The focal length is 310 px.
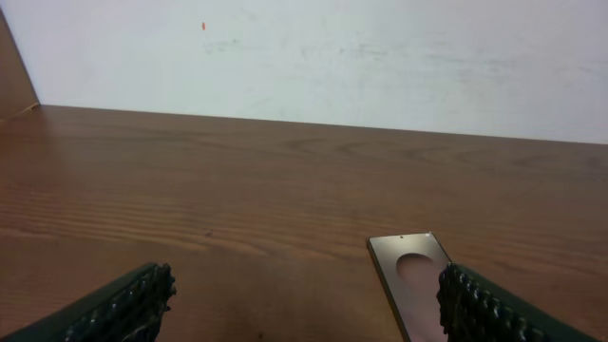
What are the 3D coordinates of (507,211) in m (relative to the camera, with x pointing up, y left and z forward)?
(-0.053, -0.264, 0.401)

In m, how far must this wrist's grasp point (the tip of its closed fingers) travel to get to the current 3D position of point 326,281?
0.211

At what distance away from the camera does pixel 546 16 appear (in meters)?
0.506

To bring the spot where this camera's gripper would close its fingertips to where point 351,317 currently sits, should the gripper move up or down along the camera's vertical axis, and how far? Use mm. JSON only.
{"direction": "down", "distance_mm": 92}

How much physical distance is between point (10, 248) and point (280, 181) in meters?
0.295

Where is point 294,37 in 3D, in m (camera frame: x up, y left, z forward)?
(0.235, 0.020, 0.541)

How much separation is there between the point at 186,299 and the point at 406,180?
32.5cm

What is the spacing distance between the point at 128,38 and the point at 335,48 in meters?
0.375

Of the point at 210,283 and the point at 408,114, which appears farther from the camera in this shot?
the point at 408,114

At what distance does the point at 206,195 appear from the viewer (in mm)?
397

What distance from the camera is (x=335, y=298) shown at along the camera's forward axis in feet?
0.911

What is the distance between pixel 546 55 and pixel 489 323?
0.646 m

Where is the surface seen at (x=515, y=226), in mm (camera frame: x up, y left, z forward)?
(-68, -257, 376)

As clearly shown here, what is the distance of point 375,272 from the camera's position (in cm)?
30.6

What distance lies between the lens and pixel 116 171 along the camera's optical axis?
43.0cm

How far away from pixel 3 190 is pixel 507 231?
0.622 m

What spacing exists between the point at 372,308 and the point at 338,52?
0.434 metres

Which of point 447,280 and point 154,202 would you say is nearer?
point 447,280

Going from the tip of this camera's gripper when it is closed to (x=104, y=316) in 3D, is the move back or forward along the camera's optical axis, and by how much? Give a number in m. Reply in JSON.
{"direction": "back", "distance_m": 0.029}

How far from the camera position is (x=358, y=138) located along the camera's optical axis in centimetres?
56.1

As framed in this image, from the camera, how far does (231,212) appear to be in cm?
37.0

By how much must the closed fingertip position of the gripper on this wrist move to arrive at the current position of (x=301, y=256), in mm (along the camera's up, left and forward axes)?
(-55, 4, 223)

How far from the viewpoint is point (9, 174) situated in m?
0.412

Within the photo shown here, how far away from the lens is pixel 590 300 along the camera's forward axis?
0.952 feet

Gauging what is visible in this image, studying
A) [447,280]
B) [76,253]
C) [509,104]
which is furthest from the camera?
[509,104]

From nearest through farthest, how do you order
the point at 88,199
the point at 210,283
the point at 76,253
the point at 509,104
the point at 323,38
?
the point at 210,283, the point at 76,253, the point at 88,199, the point at 323,38, the point at 509,104

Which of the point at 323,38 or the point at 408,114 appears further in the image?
the point at 408,114
